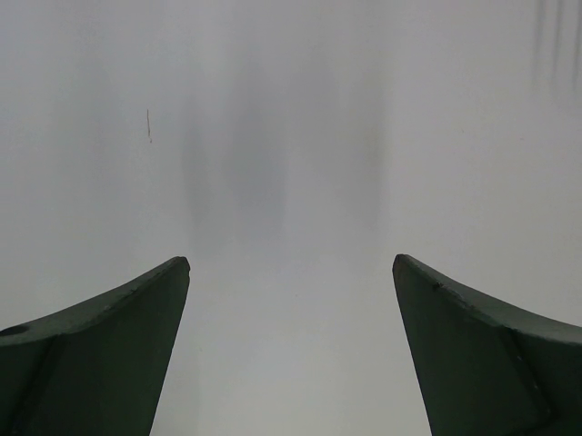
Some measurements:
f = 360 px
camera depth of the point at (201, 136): 10.8 inches
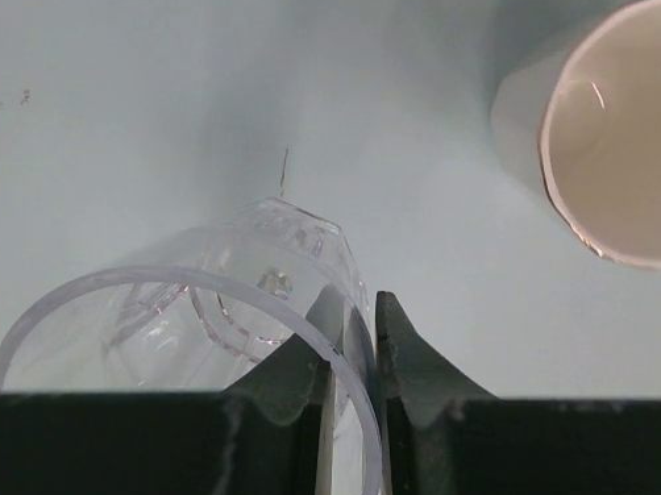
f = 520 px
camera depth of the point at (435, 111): 10.2 inches
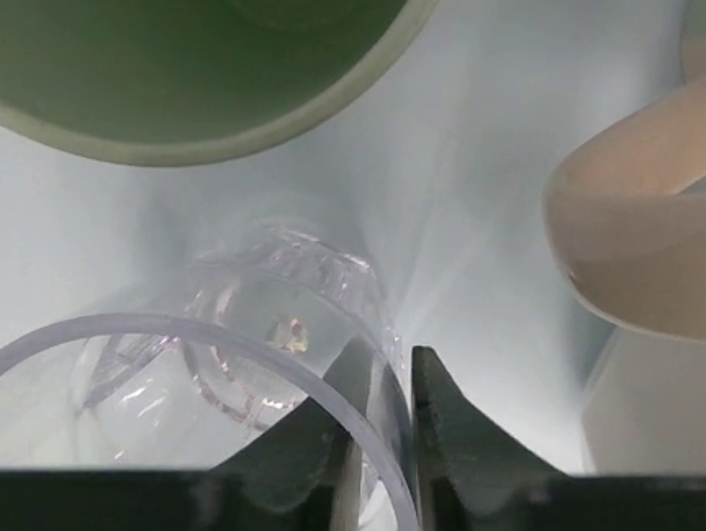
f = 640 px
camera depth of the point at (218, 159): 3.2 inches
